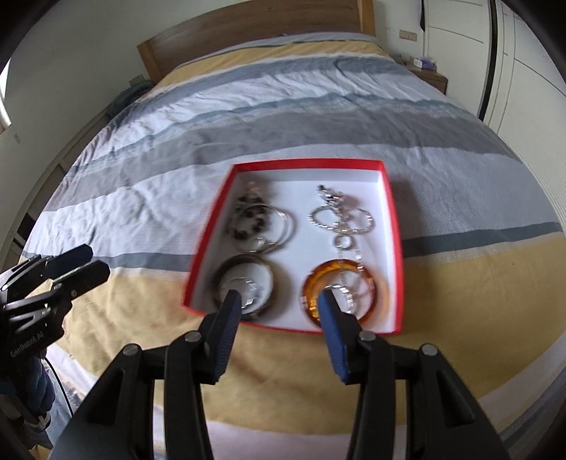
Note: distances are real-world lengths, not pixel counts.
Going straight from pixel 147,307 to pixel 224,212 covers 15.6 cm.
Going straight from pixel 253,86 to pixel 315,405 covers 79.9 cm.
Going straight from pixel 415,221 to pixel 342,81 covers 56.0 cm.
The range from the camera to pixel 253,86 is 59.4 cm.
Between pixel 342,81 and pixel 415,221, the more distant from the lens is pixel 342,81.
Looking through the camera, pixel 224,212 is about 27.0 cm away.
